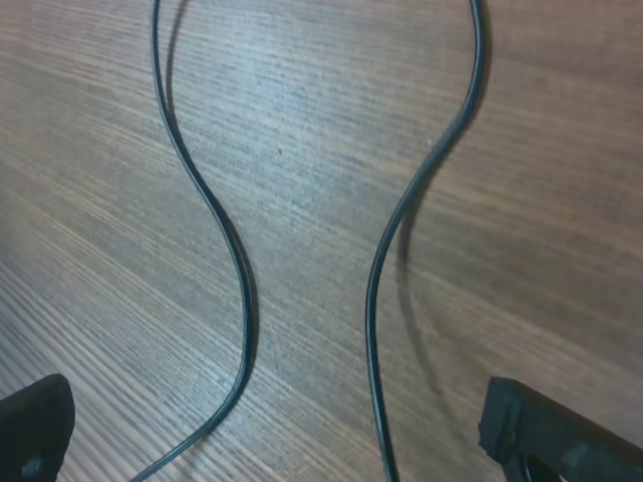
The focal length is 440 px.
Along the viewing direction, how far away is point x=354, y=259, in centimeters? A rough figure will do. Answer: The depth is 16 cm.
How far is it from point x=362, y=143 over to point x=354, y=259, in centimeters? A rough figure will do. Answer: Around 4 cm.
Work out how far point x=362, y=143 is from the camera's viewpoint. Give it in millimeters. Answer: I'd estimate 163 mm.
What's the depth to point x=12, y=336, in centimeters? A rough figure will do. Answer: Roughly 25 cm.
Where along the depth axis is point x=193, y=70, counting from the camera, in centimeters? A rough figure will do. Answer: Its depth is about 20 cm.
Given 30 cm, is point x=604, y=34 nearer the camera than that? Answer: Yes
